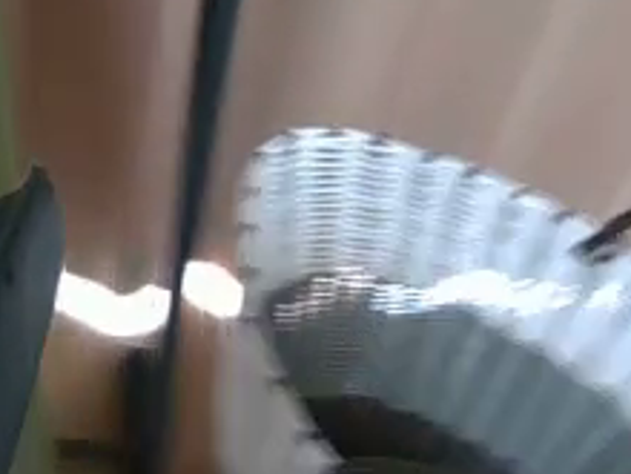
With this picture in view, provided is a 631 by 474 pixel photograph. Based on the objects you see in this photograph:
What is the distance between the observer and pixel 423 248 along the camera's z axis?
791 millimetres

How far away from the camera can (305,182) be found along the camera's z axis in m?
0.76

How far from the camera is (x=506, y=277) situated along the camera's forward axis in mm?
782

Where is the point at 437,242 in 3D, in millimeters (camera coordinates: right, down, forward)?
(103, 5, 787)

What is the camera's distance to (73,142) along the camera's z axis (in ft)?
3.11

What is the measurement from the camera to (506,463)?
858 millimetres

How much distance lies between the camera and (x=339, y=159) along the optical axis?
2.459 ft

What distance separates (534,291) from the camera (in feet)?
2.54

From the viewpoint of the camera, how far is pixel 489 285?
791 mm

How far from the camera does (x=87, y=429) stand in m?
0.93
